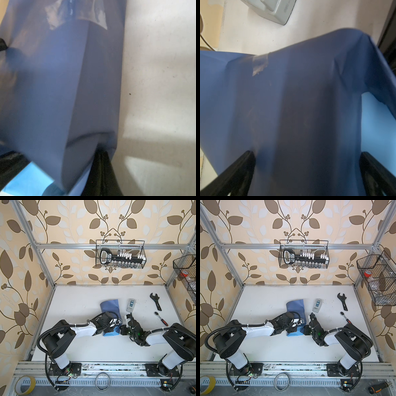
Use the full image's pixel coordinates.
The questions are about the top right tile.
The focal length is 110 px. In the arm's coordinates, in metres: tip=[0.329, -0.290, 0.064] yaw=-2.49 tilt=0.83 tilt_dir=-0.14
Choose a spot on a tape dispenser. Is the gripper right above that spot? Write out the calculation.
Tape dispenser: at (276, 9)
Where the gripper would land: (334, 143)
Gap right in the picture ≈ -0.074 m
Gap up in the picture ≈ 0.178 m
Picture right, in the arm's axes = (cos(yaw), sin(yaw)) = (cos(-2.49), sin(-2.49)) = (-0.795, -0.606)
Picture up, in the arm's axes = (-sin(yaw), cos(yaw)) = (0.606, -0.795)
Move = gap right × picture right + gap up × picture up = -0.074 × (-0.795, -0.606) + 0.178 × (0.606, -0.795) = (0.167, -0.097) m
Target = tip + move = (0.329, -0.290) + (0.167, -0.097) = (0.496, -0.387) m
Length of the move = √(0.167² + (-0.097)²) = 0.193 m
Lined up (within 0.02 m)? 0.193 ≥ 0.02, so no
